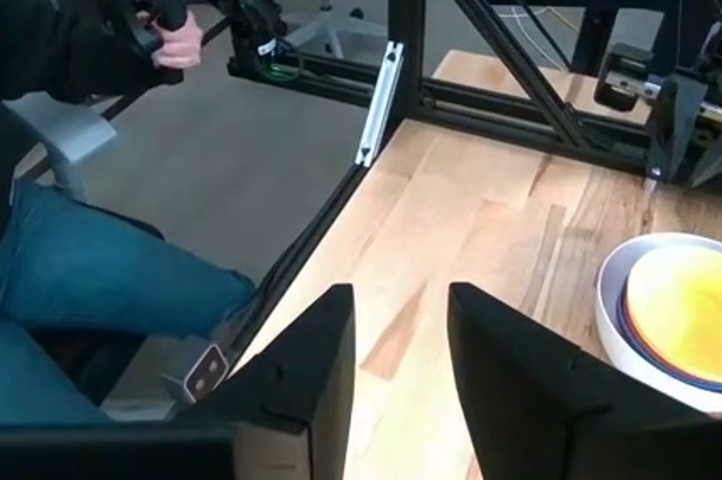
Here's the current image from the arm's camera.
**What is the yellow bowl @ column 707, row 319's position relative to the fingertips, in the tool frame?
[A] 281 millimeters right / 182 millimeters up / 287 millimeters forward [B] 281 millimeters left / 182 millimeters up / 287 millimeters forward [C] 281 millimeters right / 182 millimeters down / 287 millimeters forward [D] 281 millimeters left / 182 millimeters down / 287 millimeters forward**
[C] 281 millimeters right / 182 millimeters down / 287 millimeters forward

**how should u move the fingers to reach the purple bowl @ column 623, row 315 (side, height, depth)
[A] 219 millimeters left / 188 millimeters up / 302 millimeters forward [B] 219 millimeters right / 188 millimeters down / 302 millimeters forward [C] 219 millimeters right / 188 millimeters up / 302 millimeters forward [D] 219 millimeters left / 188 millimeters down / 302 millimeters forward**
[B] 219 millimeters right / 188 millimeters down / 302 millimeters forward

